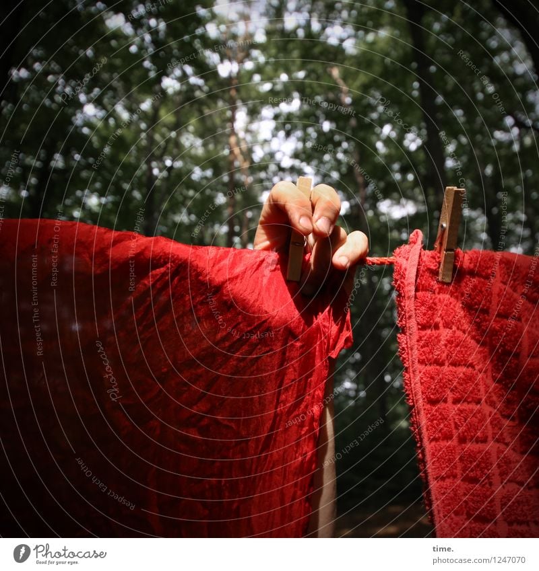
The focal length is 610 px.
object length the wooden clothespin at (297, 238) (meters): 0.072
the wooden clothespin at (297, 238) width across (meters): 0.009
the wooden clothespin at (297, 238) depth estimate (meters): 0.409
